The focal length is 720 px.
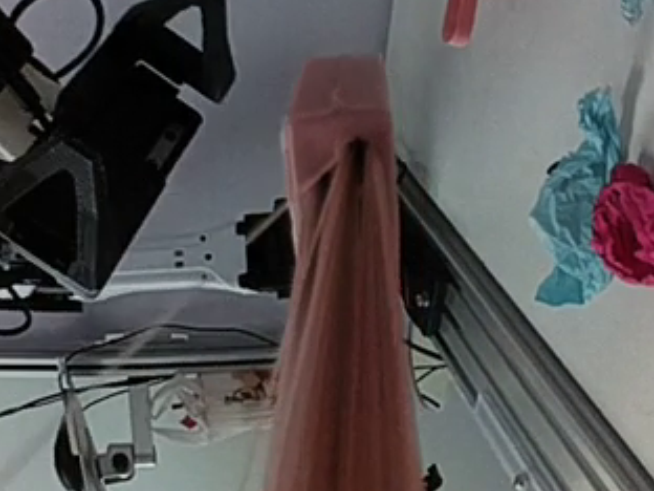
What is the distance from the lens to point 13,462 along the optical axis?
1332 mm

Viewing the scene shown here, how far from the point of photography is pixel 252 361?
919 millimetres

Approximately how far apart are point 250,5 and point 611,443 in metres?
0.551

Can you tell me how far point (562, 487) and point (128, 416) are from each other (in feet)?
2.265

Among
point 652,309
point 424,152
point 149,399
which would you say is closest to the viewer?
point 652,309

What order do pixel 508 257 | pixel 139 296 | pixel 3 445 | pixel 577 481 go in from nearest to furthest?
1. pixel 577 481
2. pixel 508 257
3. pixel 139 296
4. pixel 3 445

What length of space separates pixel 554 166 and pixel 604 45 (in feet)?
0.254

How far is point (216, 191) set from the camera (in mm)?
815

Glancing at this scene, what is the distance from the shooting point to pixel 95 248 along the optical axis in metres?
0.280

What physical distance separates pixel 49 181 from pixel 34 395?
2.647ft

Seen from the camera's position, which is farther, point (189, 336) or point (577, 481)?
point (189, 336)

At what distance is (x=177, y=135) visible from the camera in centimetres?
35.5

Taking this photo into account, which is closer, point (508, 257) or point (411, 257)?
point (508, 257)

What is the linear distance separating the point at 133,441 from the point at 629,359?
757mm

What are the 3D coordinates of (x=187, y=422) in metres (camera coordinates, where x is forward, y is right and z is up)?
(0.914, -0.181, -0.233)

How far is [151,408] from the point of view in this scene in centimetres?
94.0

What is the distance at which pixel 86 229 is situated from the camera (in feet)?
0.901

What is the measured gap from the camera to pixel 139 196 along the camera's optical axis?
328 millimetres

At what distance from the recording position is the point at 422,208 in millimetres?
661

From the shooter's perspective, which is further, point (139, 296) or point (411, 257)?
point (139, 296)

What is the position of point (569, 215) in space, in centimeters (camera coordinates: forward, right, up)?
(39.2, 13.6, 1.5)

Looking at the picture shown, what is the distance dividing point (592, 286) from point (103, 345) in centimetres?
65.3

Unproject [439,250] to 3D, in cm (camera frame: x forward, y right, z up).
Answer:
(61.4, 9.6, -0.5)
